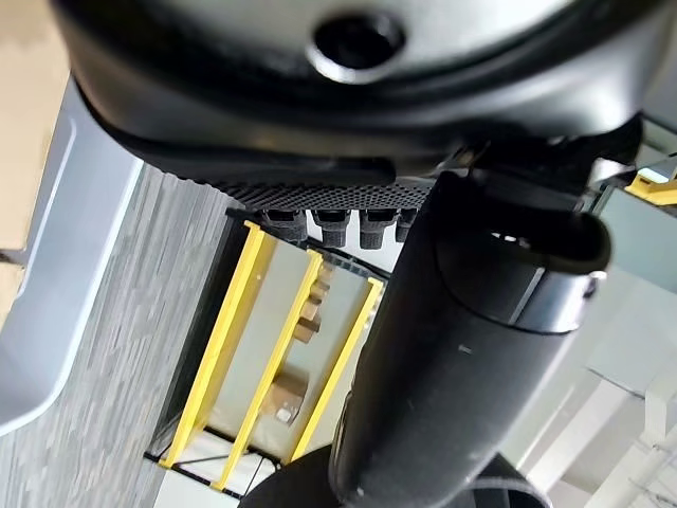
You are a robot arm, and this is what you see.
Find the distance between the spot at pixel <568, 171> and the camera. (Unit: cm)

~5.6cm

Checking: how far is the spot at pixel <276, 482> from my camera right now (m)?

~0.149m

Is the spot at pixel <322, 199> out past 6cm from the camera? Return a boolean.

True

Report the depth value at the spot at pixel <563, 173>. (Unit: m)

~0.056m

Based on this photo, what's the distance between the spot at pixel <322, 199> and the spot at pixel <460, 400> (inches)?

~2.8in

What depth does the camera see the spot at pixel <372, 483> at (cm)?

~9.2cm

